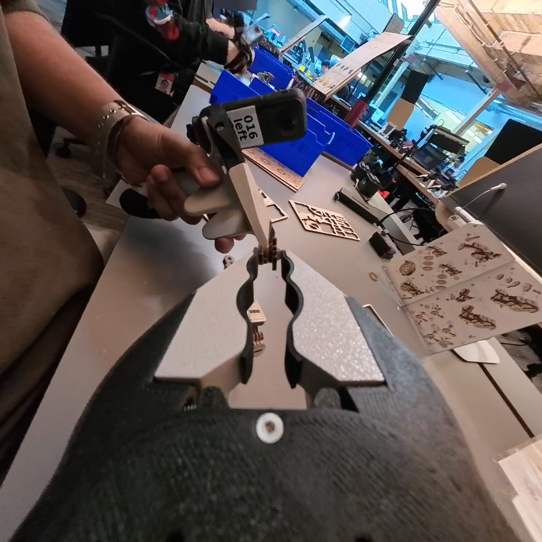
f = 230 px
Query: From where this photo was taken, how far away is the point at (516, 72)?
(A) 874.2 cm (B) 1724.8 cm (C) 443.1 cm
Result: (C) 443.1 cm
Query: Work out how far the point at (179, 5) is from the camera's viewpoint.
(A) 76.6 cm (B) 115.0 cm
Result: (A) 76.6 cm
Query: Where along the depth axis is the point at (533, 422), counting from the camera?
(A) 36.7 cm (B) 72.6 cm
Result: (A) 36.7 cm
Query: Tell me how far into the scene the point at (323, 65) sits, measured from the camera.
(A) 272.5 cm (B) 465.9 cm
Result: (B) 465.9 cm
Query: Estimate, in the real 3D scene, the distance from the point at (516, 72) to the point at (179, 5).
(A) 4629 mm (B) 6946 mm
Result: (B) 6946 mm
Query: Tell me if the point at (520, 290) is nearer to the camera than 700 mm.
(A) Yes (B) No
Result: (A) Yes
